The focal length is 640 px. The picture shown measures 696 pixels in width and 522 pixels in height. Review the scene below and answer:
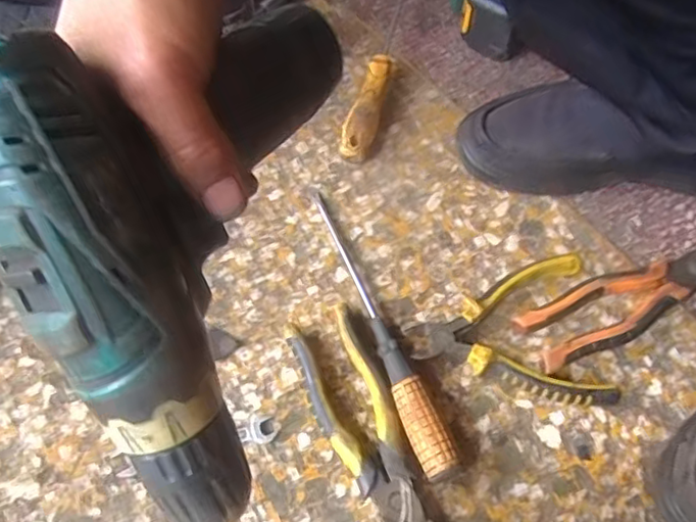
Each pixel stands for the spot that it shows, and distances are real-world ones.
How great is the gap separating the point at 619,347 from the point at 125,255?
40.8 centimetres

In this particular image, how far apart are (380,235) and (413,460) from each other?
7.33 inches

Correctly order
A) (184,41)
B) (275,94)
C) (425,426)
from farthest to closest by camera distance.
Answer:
(425,426)
(275,94)
(184,41)

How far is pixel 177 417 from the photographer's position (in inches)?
8.83

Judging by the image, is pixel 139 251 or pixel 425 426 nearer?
pixel 139 251

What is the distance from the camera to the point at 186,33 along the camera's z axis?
0.719 feet

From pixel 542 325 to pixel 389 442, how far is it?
0.151 m

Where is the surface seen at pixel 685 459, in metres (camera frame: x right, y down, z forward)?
(0.222, 0.131, 0.430)

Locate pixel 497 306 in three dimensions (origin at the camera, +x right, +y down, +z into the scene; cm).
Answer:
(11.7, 3.6, 50.7)

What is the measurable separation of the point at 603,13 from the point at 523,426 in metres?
0.286

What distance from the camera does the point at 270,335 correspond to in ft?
1.635

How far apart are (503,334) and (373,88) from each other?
0.241 meters

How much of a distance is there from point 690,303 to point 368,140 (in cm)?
29.0

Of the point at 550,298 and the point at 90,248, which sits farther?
the point at 550,298

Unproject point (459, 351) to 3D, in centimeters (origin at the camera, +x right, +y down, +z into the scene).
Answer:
(8.3, 6.8, 48.3)

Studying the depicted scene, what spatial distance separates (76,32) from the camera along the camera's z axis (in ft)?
0.726

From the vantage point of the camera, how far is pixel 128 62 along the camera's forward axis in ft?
0.701

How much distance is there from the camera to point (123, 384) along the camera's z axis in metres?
0.213

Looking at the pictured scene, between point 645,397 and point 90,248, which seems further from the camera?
point 645,397

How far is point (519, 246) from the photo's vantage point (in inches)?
21.11

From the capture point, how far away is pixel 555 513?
1.450ft

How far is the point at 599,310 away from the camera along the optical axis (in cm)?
51.0

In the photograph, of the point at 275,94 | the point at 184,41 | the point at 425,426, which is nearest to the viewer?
the point at 184,41
